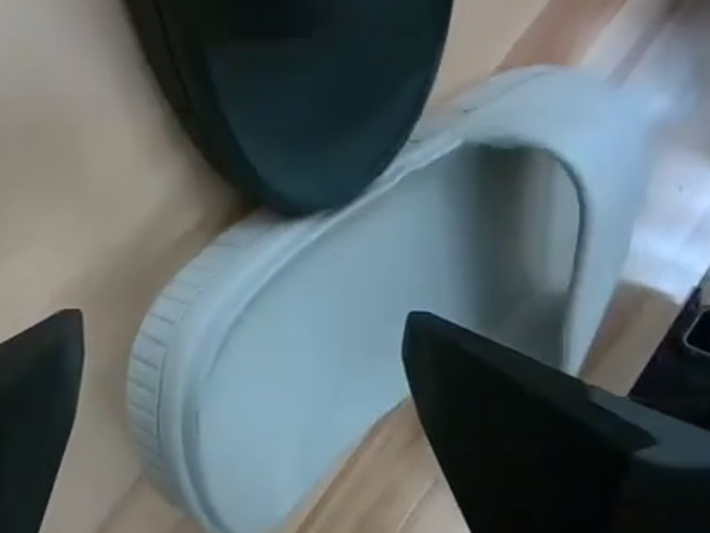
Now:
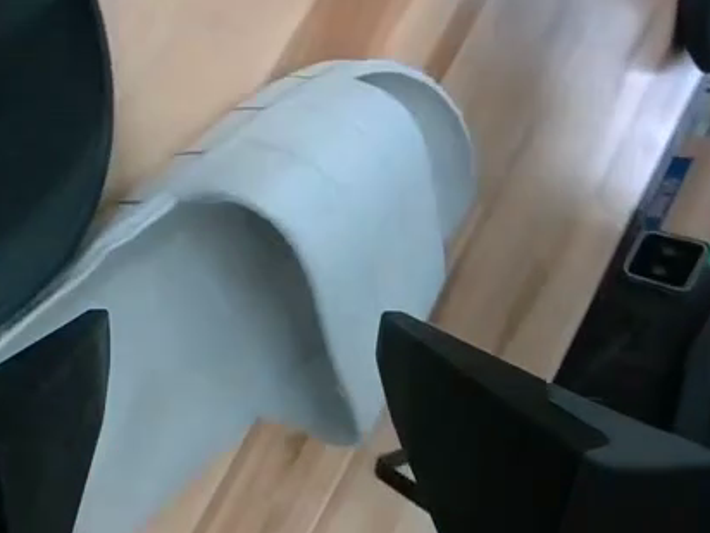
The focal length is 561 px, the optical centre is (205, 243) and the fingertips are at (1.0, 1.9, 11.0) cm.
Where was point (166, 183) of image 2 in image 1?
[443, 128]
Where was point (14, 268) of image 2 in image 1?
[347, 163]
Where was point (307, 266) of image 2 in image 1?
[591, 210]
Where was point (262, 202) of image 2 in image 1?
[561, 148]
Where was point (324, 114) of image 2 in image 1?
[576, 97]
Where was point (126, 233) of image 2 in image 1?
[422, 160]
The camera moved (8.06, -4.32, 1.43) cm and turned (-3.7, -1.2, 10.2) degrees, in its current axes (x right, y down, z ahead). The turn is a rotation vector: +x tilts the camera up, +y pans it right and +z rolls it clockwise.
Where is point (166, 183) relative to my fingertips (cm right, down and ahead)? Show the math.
In image 1: (443, 128)
Lens distortion: small
Corrected for the turn = (443, 128) rotated by (3.7, 1.2, -10.2) degrees = (433, 46)
Shift in x = 433 - 166 = 267 px
Pixels from centre = 433 - 205 = 228 px
Depth = (focal length * move right - pixels from centre * move ahead) / shift = (561 * 8.06 - 228 * 1.43) / 267 = (4521.66 - 326.04) / 267 = 4195.62 / 267 = 15.7 cm
Right of the camera = (x - centre x) * depth / focal length = (166 - 205) * 15.7 / 561 = -1.1 cm
Down from the camera = (y - centre y) * depth / focal length = (183 - 243) * 15.7 / 561 = -1.7 cm
From the fingertips = (right, down, depth) - fingertips = (-1.1, -1.7, 15.7) - (1.0, 1.9, 11.0) = (-2.1, -3.6, 4.7) cm
Between the fingers? no
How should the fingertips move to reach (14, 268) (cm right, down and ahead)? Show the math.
In image 1: (347, 163)
Lens distortion: small
Corrected for the turn = (347, 163) rotated by (3.7, 1.2, -10.2) degrees = (341, 100)
Shift in x = 341 - 14 = 327 px
Pixels from centre = 341 - 205 = 136 px
Depth = (focal length * move right - pixels from centre * move ahead) / shift = (561 * 8.06 - 136 * 1.43) / 327 = (4521.66 - 194.48) / 327 = 4327.18 / 327 = 13.2 cm
Right of the camera = (x - centre x) * depth / focal length = (14 - 205) * 13.2 / 561 = -4.5 cm
Down from the camera = (y - centre y) * depth / focal length = (268 - 243) * 13.2 / 561 = 0.6 cm
From the fingertips = (right, down, depth) - fingertips = (-4.5, 0.6, 13.2) - (1.0, 1.9, 11.0) = (-5.5, -1.3, 2.2) cm
Between the fingers? no
